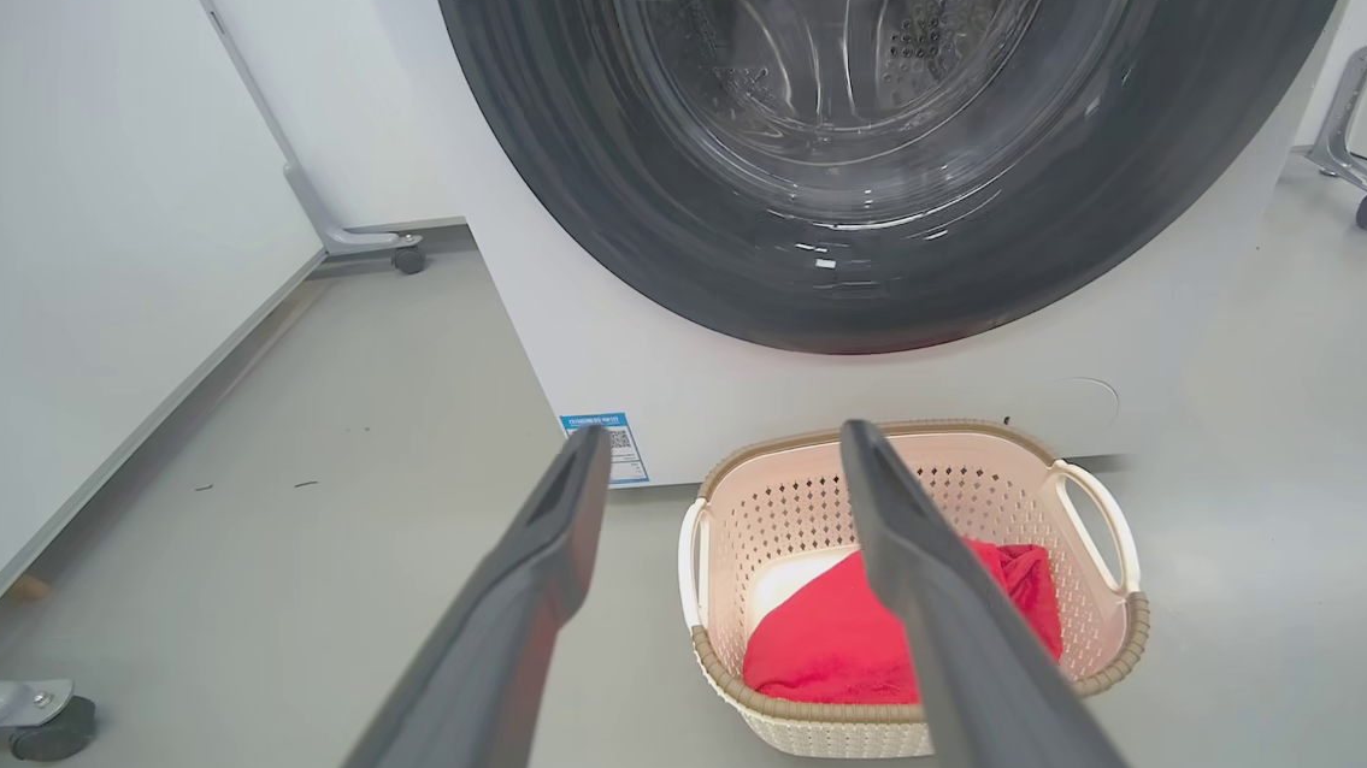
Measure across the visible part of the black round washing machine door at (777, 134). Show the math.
True size: about 42.6 cm
Opposite edges: (495, 134), (1254, 134)
Size in the image = 1254 - 495 = 759 px
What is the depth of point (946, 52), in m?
0.37
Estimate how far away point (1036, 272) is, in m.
0.37
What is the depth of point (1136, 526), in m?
0.51
